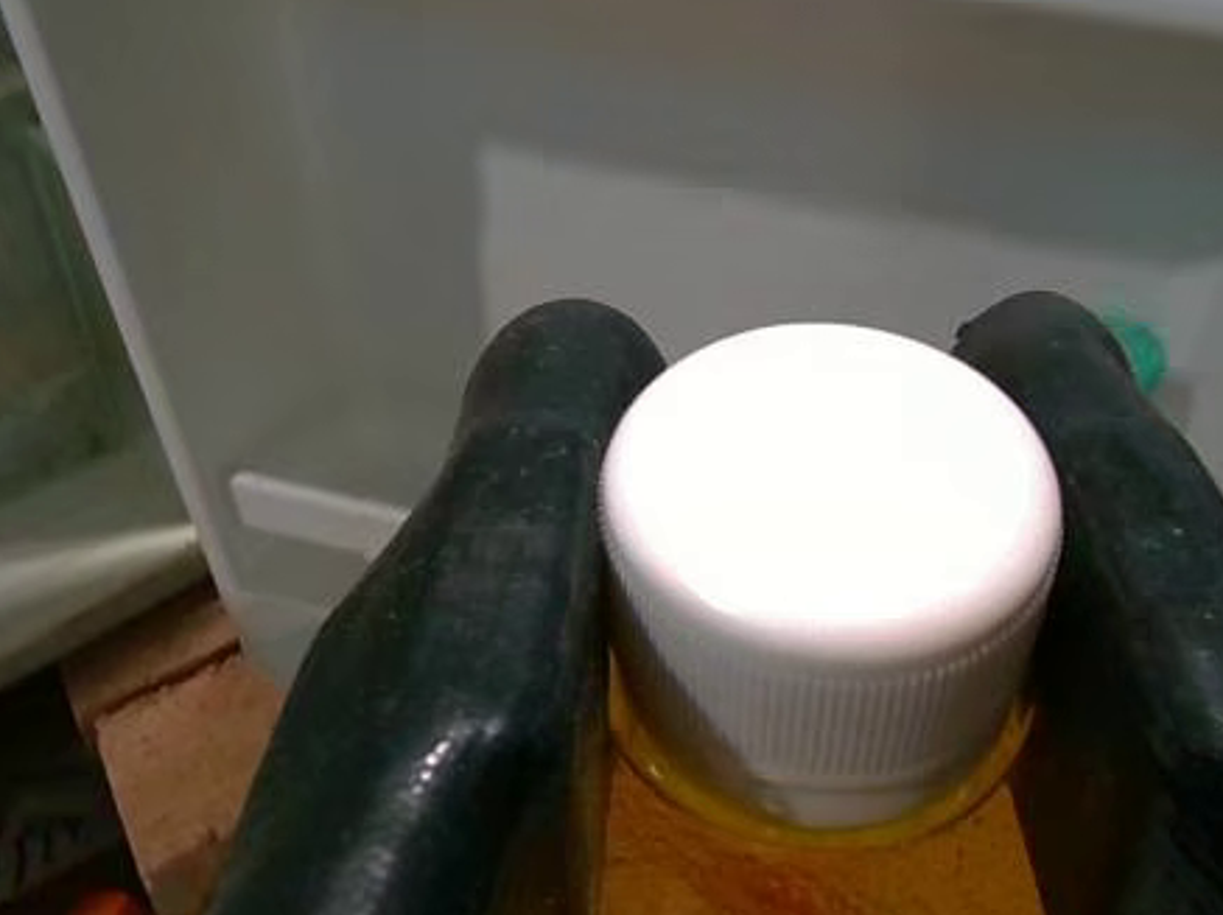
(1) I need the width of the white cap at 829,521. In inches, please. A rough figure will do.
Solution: 1 in
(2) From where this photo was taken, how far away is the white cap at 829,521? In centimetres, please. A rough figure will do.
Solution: 7 cm
